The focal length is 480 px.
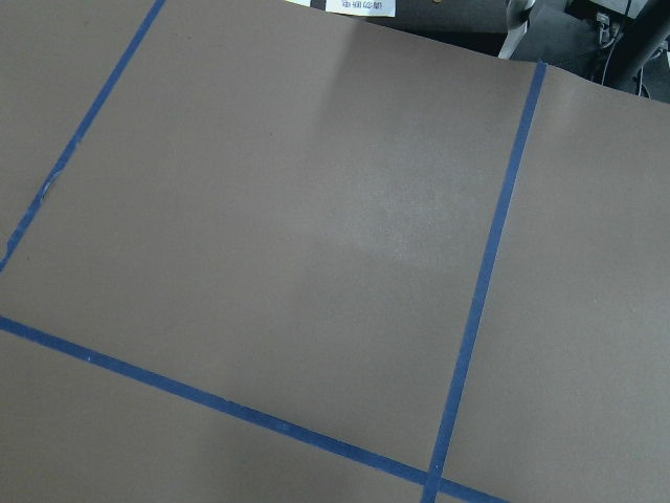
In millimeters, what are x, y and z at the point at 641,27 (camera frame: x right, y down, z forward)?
(310, -226, 489)

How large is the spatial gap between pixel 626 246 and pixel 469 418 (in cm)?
20.9

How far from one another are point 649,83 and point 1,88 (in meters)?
0.724

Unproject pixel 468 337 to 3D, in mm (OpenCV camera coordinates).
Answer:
(109, 73, 401)

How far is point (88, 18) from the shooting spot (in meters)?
0.509

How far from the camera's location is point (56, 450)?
0.371m

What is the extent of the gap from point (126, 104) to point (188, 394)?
0.287 meters

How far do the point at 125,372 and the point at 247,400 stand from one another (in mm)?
102

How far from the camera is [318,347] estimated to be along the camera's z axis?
1.305 feet

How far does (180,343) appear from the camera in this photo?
0.398m

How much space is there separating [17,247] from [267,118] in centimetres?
25.2

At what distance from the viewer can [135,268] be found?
0.419 metres

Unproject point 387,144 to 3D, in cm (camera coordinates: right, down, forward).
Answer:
(4.9, -10.0, 46.0)

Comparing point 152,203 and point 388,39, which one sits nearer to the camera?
point 152,203

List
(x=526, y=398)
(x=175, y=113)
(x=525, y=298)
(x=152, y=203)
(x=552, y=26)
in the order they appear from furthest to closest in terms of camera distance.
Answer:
1. (x=552, y=26)
2. (x=175, y=113)
3. (x=152, y=203)
4. (x=525, y=298)
5. (x=526, y=398)

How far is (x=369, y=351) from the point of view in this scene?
397 mm

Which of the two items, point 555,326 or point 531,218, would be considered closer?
point 555,326

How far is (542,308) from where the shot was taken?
1.341 feet

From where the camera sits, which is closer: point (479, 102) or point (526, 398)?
point (526, 398)

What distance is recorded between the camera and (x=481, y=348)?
39.8 centimetres

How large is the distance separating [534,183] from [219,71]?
32.5 cm

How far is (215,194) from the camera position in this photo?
0.443 meters

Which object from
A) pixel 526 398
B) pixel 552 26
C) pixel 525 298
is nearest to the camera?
pixel 526 398
